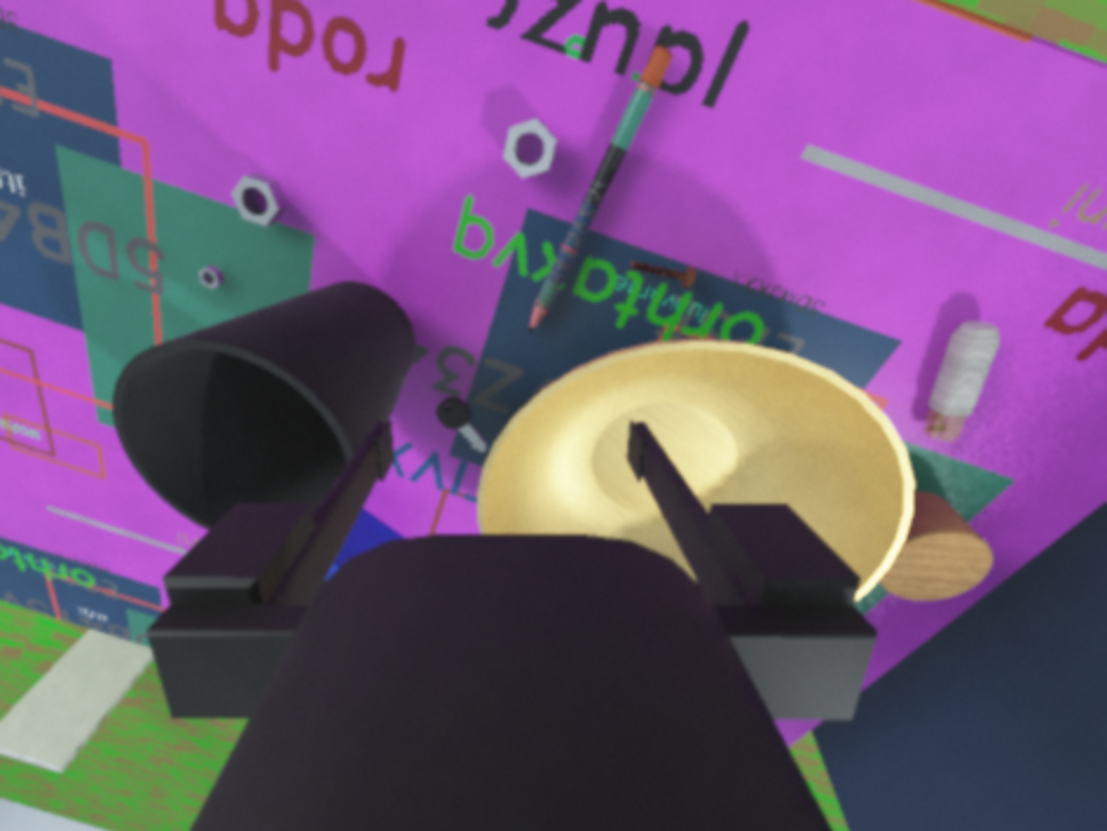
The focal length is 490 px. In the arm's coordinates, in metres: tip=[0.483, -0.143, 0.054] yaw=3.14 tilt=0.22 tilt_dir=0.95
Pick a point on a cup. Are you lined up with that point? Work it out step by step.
Cup: at (249, 415)
Spot straight below the gripper: (537, 320)
Offset right in the image: about -0.126 m
Offset up in the image: about -0.031 m
Image right, in the arm's axes = (cos(yaw), sin(yaw)) = (cos(3.14), sin(3.14)) = (-1.000, 0.002)
Image up, in the arm's axes = (-sin(yaw), cos(yaw)) = (-0.002, -1.000)
Move = offset right * image right + offset up * image up = -0.126 * (-1.000, 0.002) + (-0.031) * (-0.002, -1.000) = (0.126, 0.031) m
Target = tip + move = (0.483, -0.143) + (0.126, 0.031) = (0.609, -0.112) m
Length of the move = sqrt(0.126^2 + 0.031^2) = 0.130 m
Lined up (within 0.02 m)? 0.130 >= 0.02, so no
